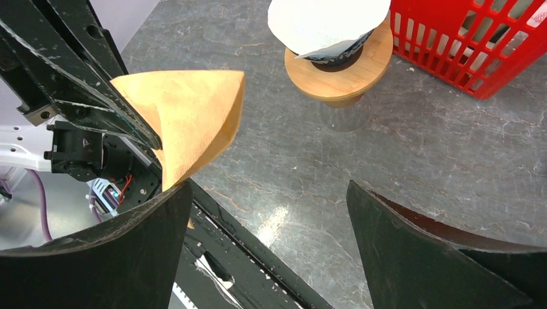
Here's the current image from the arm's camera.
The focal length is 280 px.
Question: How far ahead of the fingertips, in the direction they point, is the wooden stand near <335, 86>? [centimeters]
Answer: Close to 16.5 cm.

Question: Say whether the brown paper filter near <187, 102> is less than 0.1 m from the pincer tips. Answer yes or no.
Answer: Yes

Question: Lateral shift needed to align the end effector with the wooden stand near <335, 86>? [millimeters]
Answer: Close to 71 mm to the right.

